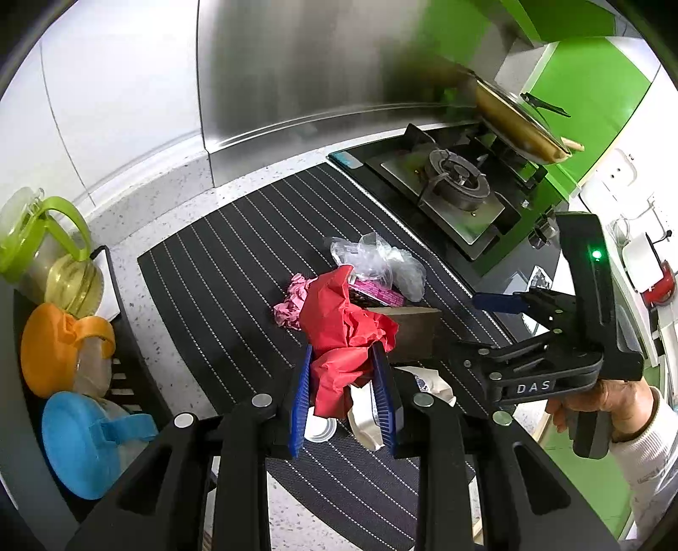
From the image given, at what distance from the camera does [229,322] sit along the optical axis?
0.764 feet

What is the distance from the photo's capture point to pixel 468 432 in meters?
0.066

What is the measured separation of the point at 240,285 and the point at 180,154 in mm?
178

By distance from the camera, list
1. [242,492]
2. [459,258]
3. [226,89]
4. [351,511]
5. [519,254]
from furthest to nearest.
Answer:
[519,254] > [459,258] > [226,89] > [351,511] > [242,492]

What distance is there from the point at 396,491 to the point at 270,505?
0.382 ft

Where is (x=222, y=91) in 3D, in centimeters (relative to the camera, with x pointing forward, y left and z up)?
(20.8, 13.3, 21.9)

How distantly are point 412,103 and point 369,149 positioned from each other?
19.4cm

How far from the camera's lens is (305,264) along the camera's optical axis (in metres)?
0.280

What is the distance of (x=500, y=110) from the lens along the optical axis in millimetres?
411

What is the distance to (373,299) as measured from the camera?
9.64 inches

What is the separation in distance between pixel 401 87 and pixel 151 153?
44.2cm

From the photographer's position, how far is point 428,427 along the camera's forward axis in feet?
0.216

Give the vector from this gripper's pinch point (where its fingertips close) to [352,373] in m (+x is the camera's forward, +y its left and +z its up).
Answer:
(-0.022, -0.005, -0.002)

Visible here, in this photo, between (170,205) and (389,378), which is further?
(170,205)

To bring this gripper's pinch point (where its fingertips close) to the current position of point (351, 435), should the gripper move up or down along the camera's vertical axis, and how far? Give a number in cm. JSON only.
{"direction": "down", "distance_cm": 9.8}

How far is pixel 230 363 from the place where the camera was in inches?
8.51

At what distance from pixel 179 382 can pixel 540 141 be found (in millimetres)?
752

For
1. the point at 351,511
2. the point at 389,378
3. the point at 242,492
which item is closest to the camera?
the point at 242,492

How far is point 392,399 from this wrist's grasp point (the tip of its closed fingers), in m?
0.054

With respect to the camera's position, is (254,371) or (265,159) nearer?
(254,371)

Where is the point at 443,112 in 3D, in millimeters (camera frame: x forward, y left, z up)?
(532, -264, 457)

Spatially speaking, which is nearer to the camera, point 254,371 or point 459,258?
point 254,371

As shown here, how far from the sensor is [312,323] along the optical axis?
0.392ft

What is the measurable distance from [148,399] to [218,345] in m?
0.093

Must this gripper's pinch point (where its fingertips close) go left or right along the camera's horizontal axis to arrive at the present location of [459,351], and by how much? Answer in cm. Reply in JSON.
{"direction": "right", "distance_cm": 8.0}

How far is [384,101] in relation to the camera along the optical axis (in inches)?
15.58

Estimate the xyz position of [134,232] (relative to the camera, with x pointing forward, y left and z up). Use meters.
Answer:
(0.248, 0.263, 0.070)
